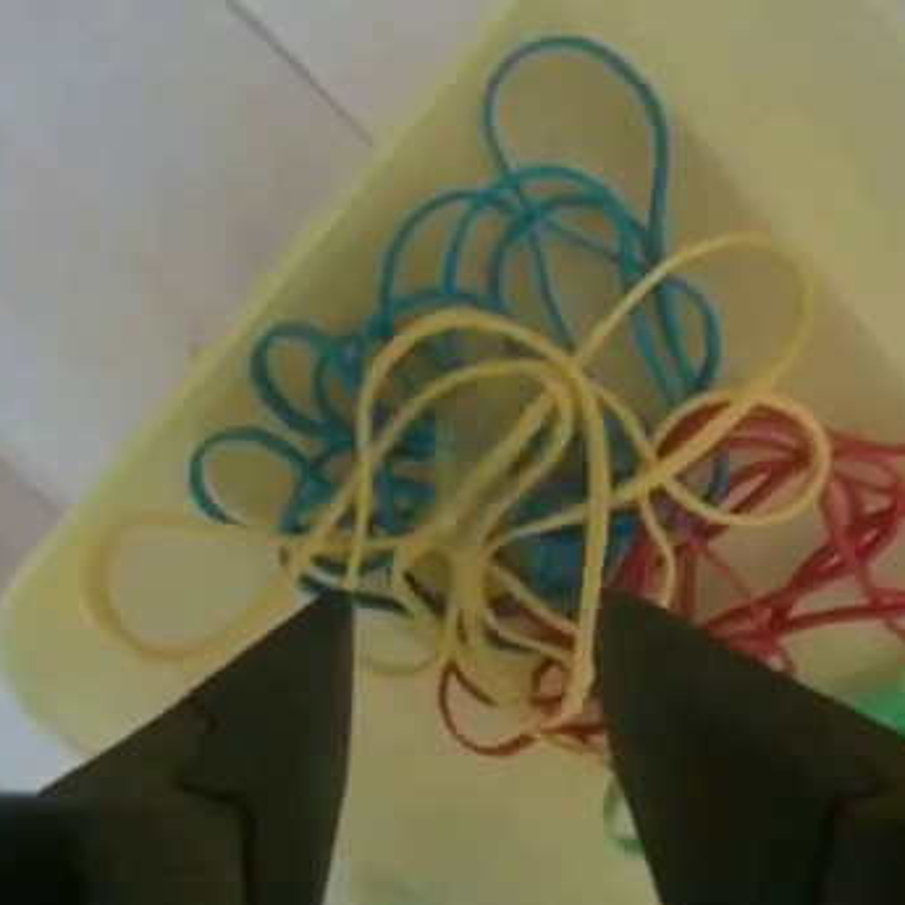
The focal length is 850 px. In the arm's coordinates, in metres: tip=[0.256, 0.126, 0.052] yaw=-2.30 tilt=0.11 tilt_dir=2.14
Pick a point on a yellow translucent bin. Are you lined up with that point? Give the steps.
Yellow translucent bin: pixel (840, 156)
Going straight down, the gripper lands at: (464, 460)
Offset right in the image ~ 0.063 m
Offset up in the image ~ 0.051 m
Image right, in the arm's axes = (cos(yaw), sin(yaw)) = (cos(-2.30), sin(-2.30)) = (-0.666, -0.746)
Image up, in the arm's axes = (-sin(yaw), cos(yaw)) = (0.746, -0.666)
Move = offset right * image right + offset up * image up = 0.063 * (-0.666, -0.746) + 0.051 * (0.746, -0.666) = (-0.004, -0.081) m
New position = tip + move = (0.256, 0.126) + (-0.004, -0.081) = (0.252, 0.045) m
Distance to move = sqrt((-0.004)**2 + (-0.081)**2) = 0.081 m
Lined up (within 0.02 m)? 0.081 >= 0.02, so no
